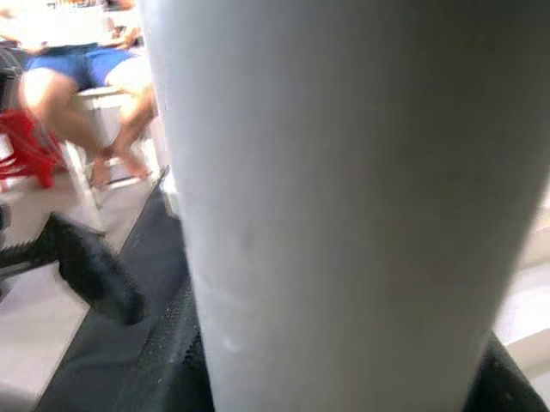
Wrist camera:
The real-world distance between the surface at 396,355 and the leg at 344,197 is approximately 3.1 centimeters.
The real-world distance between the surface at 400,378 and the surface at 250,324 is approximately 2.8 centimeters.
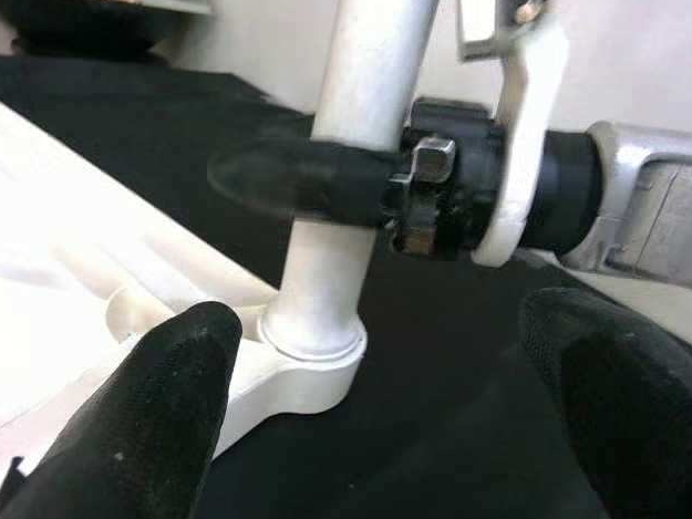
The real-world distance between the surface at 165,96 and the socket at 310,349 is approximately 74.9 centimeters.
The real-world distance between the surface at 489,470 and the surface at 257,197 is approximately 22.1 centimeters.
